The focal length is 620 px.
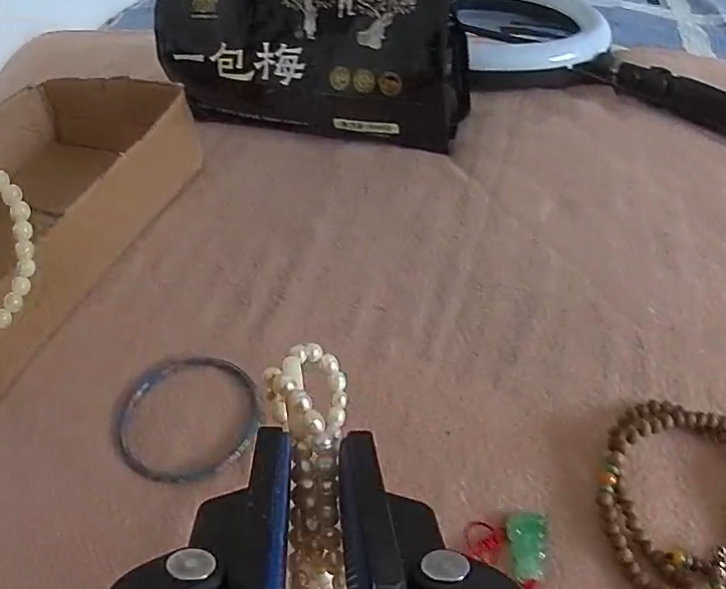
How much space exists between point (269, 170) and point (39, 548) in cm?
28.4

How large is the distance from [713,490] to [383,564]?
226 mm

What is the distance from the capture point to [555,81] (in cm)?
46.5

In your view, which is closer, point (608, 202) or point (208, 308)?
point (208, 308)

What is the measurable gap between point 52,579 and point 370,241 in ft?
0.815

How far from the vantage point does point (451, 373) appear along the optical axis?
0.290 m

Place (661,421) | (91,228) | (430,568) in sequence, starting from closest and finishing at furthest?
(430,568) → (661,421) → (91,228)

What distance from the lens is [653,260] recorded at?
0.331 m

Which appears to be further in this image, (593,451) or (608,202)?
(608,202)

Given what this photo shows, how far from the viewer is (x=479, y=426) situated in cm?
26.9

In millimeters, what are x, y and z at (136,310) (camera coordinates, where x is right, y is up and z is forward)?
(-129, -9, 335)

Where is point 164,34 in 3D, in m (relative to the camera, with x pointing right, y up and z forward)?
(-0.152, 0.204, 0.435)

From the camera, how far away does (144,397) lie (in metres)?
0.293

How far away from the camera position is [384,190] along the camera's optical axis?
391 millimetres

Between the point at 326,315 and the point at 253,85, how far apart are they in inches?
8.19

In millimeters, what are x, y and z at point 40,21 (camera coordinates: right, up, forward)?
(-393, 341, 637)

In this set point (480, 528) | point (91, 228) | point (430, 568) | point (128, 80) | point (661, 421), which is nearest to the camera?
point (430, 568)

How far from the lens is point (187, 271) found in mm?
353

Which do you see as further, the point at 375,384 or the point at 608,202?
the point at 608,202

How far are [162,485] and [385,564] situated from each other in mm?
213

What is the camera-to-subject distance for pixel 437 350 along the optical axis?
0.301 meters

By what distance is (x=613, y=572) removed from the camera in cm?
21.6

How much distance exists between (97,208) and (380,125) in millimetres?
196
